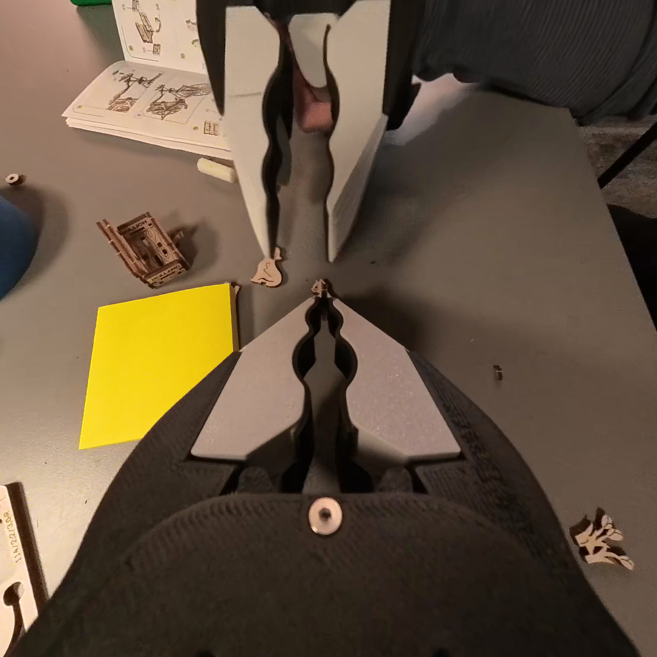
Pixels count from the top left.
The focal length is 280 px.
> Find the distance between the spot at (252, 136) and the camera.
1: 2.2 inches
2: 4.9 inches
2: 4.9 inches
> Find the distance between the spot at (215, 181) and the camera.
1: 7.9 inches
2: 17.2 inches
1: 7.9 inches
> Find the distance between the spot at (2, 137) and the camera.
1: 27.7 inches
2: 15.5 inches
3: 8.7 inches
4: 49.4 inches
3: 8.7 inches
> Find the distance between the spot at (586, 47) and the camera.
1: 7.5 inches
2: 3.4 inches
1: 7.5 inches
> Find the distance between the spot at (310, 48) and the camera.
1: 5.4 inches
2: 3.2 inches
1: 5.4 inches
